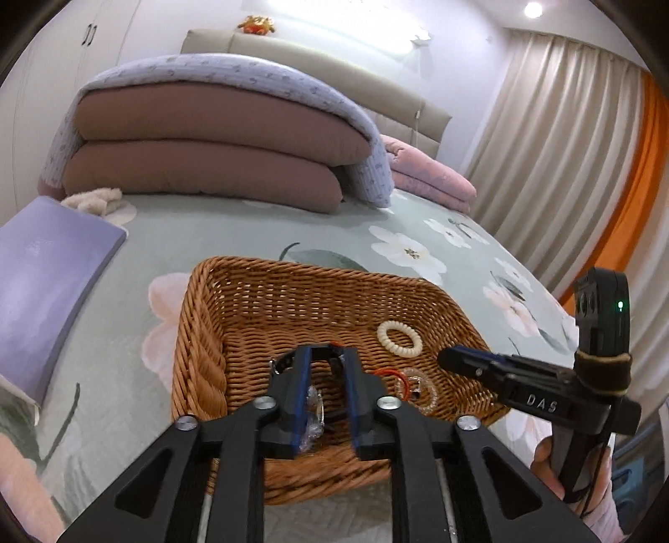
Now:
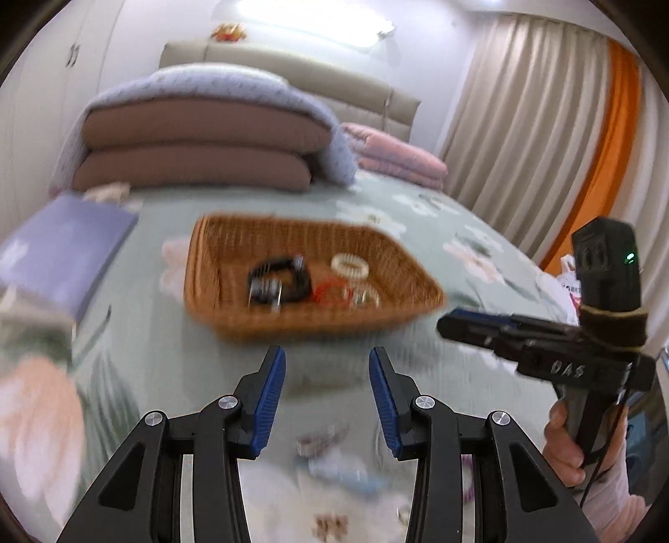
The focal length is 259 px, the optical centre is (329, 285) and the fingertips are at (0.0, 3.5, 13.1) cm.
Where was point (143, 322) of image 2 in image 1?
[121, 420]
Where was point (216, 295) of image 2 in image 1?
[220, 386]
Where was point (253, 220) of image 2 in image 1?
[277, 268]
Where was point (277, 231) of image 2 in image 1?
[310, 284]
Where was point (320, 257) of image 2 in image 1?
[363, 323]
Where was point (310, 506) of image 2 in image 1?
out of view
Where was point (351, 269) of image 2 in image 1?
[401, 343]
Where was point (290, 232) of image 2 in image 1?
[328, 286]
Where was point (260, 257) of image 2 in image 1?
[284, 322]
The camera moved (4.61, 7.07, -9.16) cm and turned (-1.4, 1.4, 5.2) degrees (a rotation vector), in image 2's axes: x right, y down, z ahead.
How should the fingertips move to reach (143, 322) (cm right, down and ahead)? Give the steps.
Same point in image 1: (121, 420)
Lens distortion: too large to triangulate
Estimated depth ≈ 21.5 cm
Right of the camera ≈ -19.2 cm
Down from the camera ≈ 3.8 cm
From the fingertips = (right, down, depth) - fingertips = (-19.2, 3.8, 21.5) - (0.0, 3.5, 13.1) = (-19.2, 0.3, 8.4) cm
Would closing now pinch that exact spot? no
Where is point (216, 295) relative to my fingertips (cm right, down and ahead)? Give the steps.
Same point in image 1: (220, 386)
Lens distortion: too large to triangulate
Estimated depth ≈ 25.9 cm
Right of the camera ≈ -12.1 cm
Down from the camera ≈ 1.0 cm
From the fingertips = (right, down, depth) - fingertips = (-12.1, 1.0, 25.9) - (0.0, 3.5, 13.1) = (-12.1, -2.5, 12.8) cm
Would closing now pinch that exact spot? no
